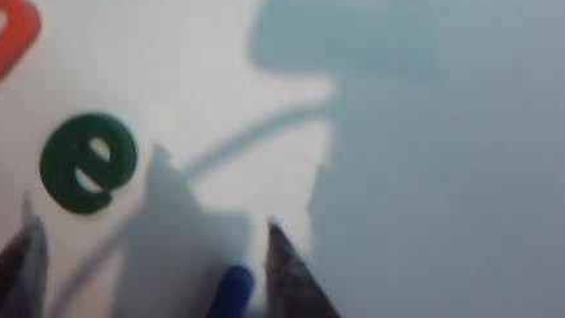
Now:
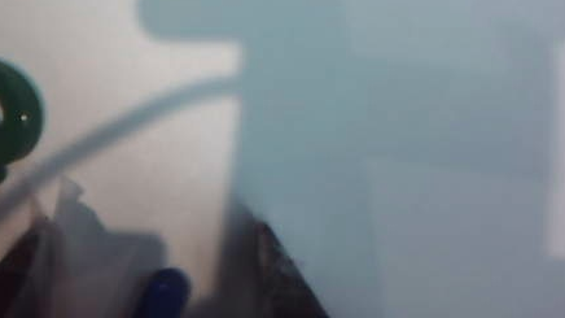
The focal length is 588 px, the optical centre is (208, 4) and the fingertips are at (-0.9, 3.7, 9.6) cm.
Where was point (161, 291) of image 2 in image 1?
[234, 283]
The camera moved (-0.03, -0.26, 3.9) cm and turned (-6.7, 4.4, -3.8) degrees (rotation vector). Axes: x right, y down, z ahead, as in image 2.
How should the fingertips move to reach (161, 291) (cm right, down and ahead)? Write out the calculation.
Same point in image 1: (234, 283)
Lens distortion: small
With the camera's turn undone = (234, 283) rotated by (6.7, -4.4, 3.8) degrees = (173, 203)
Disparity in y = 203 - 291 = -88 px
Pixels from centre = 203 - 4 = 199 px
Depth = (focal length * move down - pixels from centre * move ahead) / disparity = (588 * (-0.26) - 199 * 3.9) / (-88) = (-152.88 - 776.1) / (-88) = -928.98 / (-88) = 10.6 cm
Right of the camera = (x - centre x) * depth / focal length = (161 - 208) * 10.6 / 588 = -0.8 cm
Down from the camera = (y - centre y) * depth / focal length = (291 - 4) * 10.6 / 588 = 5.2 cm
From the fingertips = (right, down, depth) - fingertips = (-0.8, 5.2, 10.6) - (-0.9, 3.7, 9.6) = (0.1, 1.5, 1.0) cm
Between the fingers? maybe
